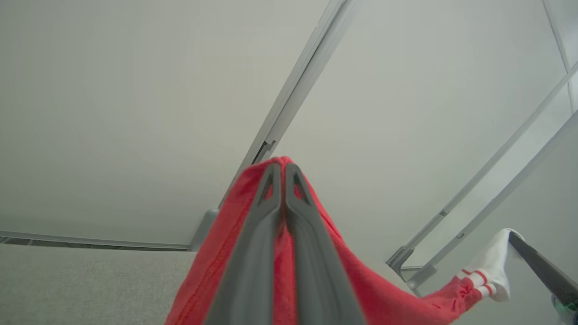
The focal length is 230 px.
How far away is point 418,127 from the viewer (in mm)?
758

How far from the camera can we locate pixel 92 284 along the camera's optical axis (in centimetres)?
26.8

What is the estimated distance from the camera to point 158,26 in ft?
1.262

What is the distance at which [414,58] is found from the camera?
0.605 metres

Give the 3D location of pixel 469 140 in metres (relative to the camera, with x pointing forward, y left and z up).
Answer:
(0.898, -0.736, 0.088)

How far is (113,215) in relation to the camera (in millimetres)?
547

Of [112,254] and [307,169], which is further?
[307,169]

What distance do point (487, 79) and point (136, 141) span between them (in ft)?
3.533

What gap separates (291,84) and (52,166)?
541mm

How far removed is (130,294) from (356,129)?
0.623 metres

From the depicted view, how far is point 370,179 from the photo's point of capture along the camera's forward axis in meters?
0.813

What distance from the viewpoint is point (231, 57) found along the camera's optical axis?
45.2 cm

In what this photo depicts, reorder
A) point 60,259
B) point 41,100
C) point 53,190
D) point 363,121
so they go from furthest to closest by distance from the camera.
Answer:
point 363,121 → point 53,190 → point 41,100 → point 60,259

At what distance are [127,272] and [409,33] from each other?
763 millimetres

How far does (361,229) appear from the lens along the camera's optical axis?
967 millimetres

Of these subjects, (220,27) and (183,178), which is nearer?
(220,27)

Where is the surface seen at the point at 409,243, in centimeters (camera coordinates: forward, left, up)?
(119.2, -63.5, -42.7)

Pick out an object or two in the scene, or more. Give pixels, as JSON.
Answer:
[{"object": "garment", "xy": [361, 291]}]
